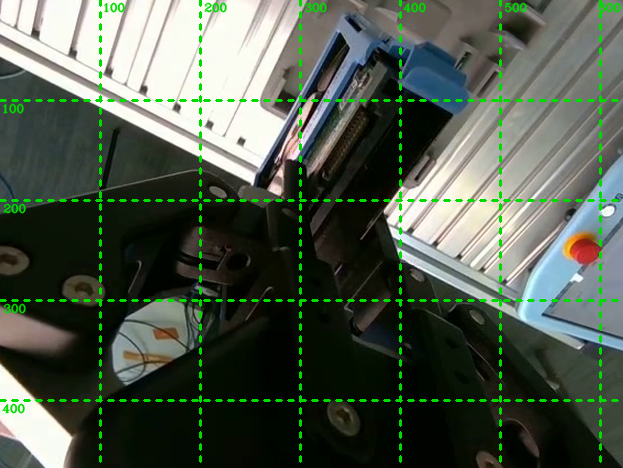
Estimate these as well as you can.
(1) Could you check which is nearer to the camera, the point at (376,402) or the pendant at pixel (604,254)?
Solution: the point at (376,402)
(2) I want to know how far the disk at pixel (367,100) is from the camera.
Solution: 138mm
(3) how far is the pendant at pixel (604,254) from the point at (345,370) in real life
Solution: 578mm
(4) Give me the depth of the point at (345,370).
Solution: 77mm
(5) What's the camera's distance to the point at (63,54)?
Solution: 453mm
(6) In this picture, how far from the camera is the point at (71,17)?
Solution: 437mm
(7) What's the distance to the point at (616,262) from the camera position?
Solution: 547mm
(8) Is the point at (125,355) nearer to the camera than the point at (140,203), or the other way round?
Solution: the point at (140,203)
